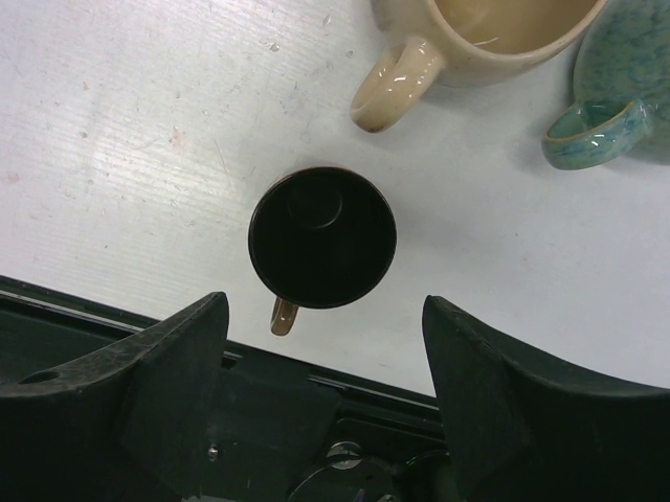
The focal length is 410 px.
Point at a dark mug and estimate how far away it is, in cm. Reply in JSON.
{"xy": [322, 238], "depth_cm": 25.9}
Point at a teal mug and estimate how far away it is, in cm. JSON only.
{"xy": [628, 84], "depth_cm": 19.7}
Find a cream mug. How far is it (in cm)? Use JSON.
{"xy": [471, 31], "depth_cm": 22.7}
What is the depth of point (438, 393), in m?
0.127
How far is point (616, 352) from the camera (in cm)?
33.3
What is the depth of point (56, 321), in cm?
27.9
